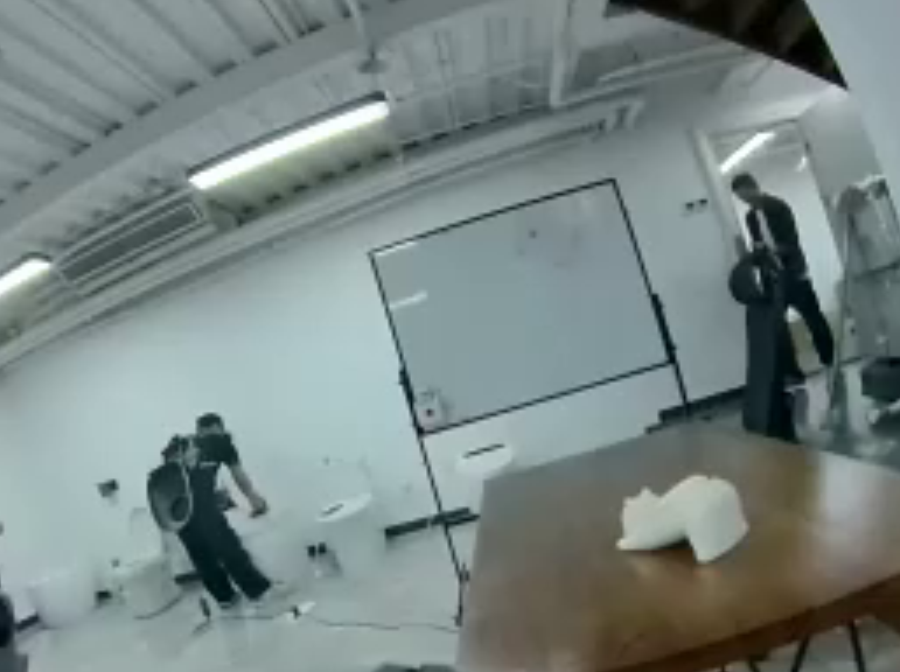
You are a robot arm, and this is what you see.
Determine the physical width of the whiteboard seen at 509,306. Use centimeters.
118.1
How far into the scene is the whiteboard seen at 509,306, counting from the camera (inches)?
92.6
